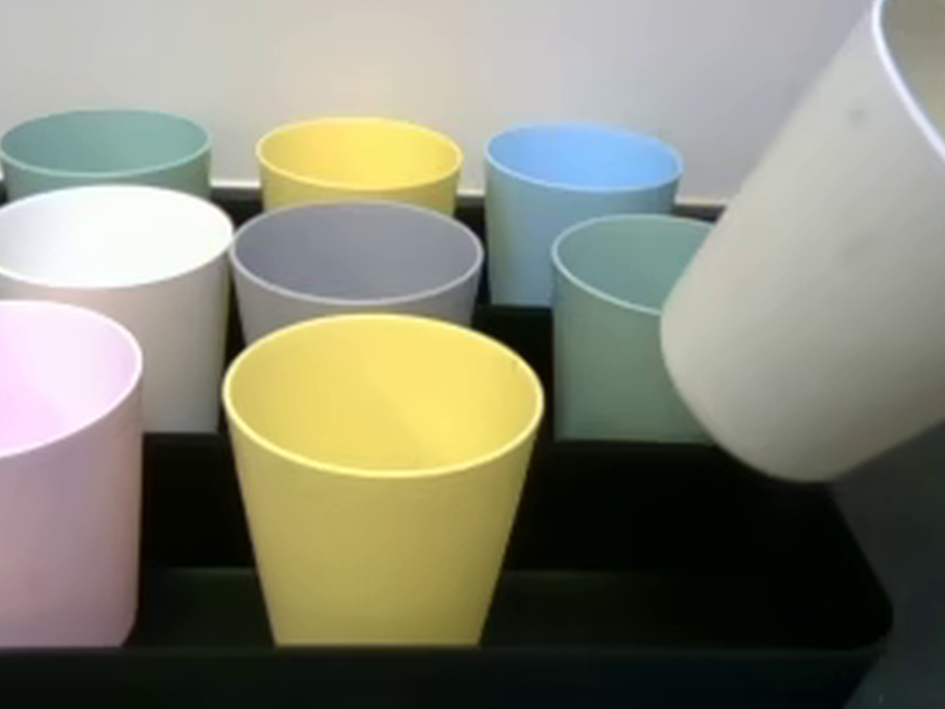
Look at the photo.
**Does the white cup located at <112, 247> or the yellow cup located at <379, 402> sit farther from the camera?**
the white cup

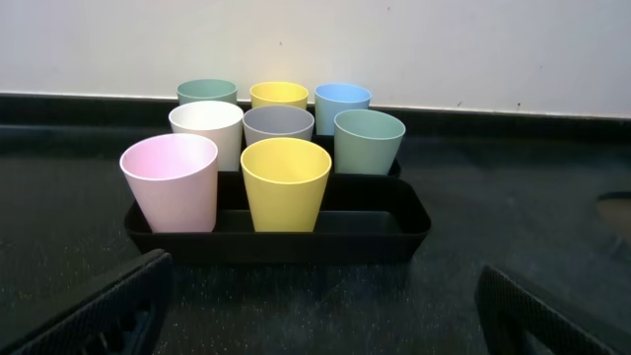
**Does the tray located at <373, 223> or the pink cup located at <170, 162> sit farther from the camera?**
the tray

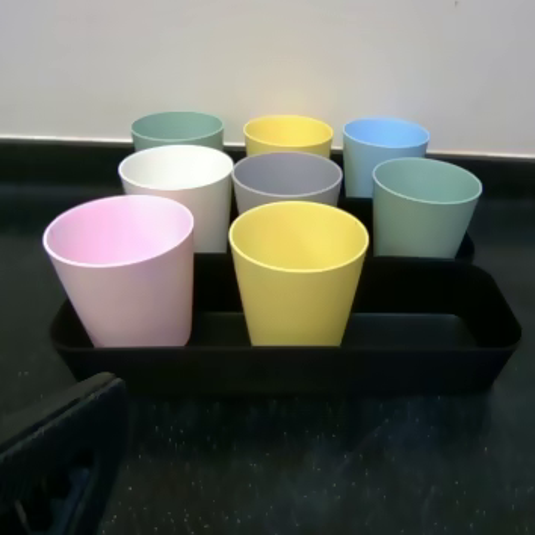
**Does the white cup located at <180, 173> or the yellow cup located at <301, 241> sit farther from the camera?**
the white cup

